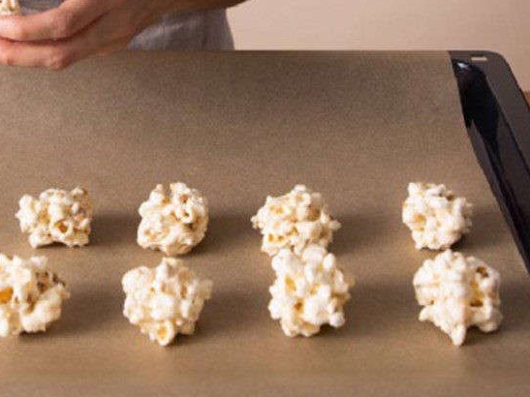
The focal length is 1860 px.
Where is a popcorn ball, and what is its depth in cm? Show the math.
Location: (458, 294)
Opposite edges: (422, 264), (497, 326)
Apparent size = sqrt((497 - 422)^2 + (326 - 264)^2) = 97 px
Actual size ≈ 5.3 cm
Depth = focal length * actual size / apparent size = 1860 * 5.3 / 97 = 101.6 cm
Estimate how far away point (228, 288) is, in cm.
107.3
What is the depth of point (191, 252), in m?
1.108
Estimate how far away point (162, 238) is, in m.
1.090
